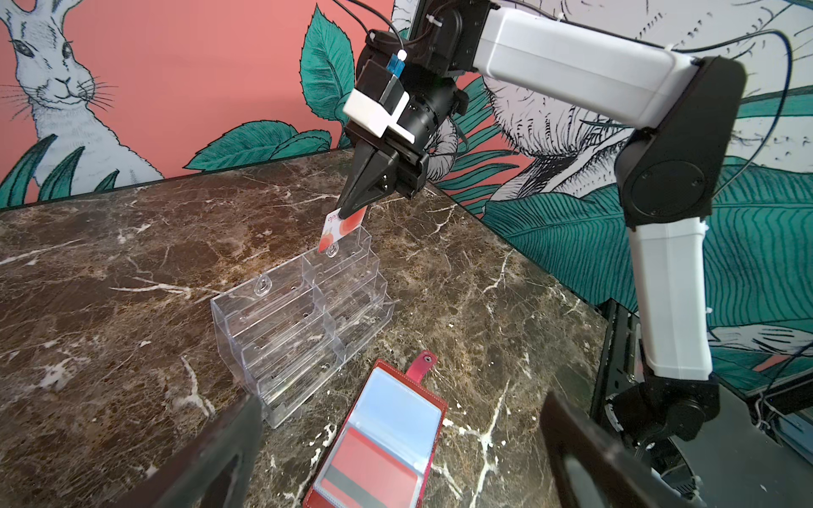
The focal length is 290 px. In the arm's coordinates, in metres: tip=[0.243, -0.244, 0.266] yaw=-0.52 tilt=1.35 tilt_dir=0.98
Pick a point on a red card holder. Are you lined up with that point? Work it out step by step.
Red card holder: pixel (388, 491)
Going straight down, the gripper lands: below the picture
Gap right in the picture ≈ 0.069 m
Gap up in the picture ≈ 0.031 m
Picture right, in the arm's axes = (cos(yaw), sin(yaw)) = (cos(-0.52), sin(-0.52)) = (0.868, -0.497)
Picture up, in the arm's axes = (-sin(yaw), cos(yaw)) = (0.497, 0.868)
Move = gap right * picture right + gap up * picture up = 0.069 * (0.868, -0.497) + 0.031 * (0.497, 0.868) = (0.075, -0.007) m
New position = tip + move = (0.243, -0.244) + (0.075, -0.007) = (0.318, -0.251) m
Distance to move = sqrt(0.075^2 + (-0.007)^2) = 0.075 m
Lined up (within 0.02 m)? 0.075 >= 0.02, so no
